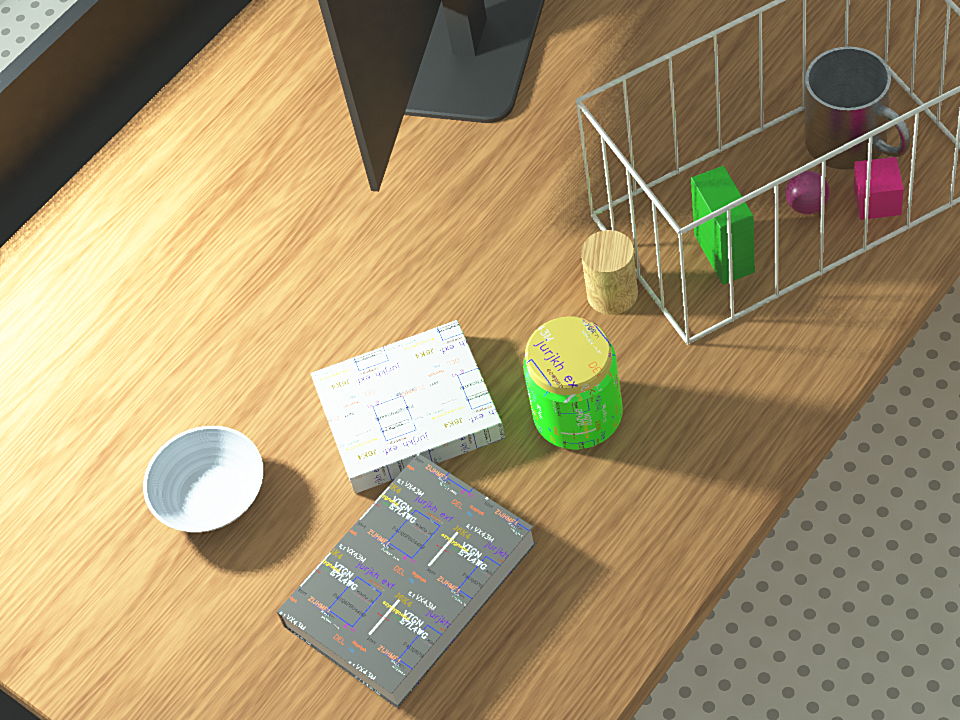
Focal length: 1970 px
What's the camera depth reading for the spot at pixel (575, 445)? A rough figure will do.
~1.8 metres
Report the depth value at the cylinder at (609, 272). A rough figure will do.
~1.8 metres
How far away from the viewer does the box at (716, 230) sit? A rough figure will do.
~1.9 metres
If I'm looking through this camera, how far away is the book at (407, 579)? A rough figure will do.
~1.7 metres
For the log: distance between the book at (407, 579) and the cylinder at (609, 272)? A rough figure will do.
~0.3 metres
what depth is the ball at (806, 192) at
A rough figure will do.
~1.9 metres
